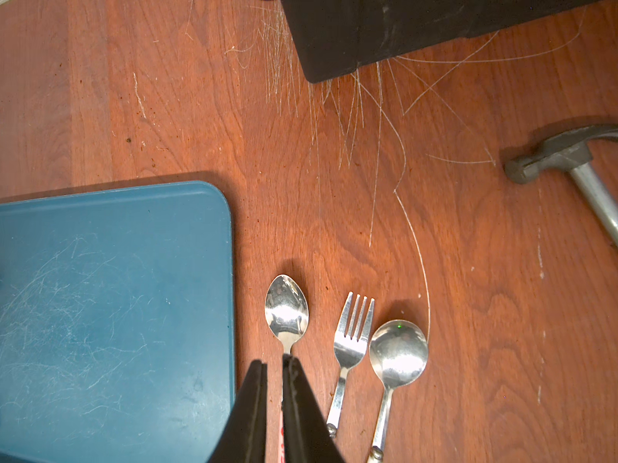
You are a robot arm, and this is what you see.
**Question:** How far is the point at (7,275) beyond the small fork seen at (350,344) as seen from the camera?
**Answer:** 62 mm

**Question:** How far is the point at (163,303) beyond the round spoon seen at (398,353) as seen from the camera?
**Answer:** 45 mm

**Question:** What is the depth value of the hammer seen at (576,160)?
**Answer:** 173 mm

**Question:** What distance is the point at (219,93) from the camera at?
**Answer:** 233 mm

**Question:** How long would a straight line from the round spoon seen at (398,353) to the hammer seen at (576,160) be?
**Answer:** 152 mm

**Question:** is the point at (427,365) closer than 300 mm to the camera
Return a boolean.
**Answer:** true

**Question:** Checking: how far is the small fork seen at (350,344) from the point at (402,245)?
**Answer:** 78 mm

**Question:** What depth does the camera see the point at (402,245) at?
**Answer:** 199 mm

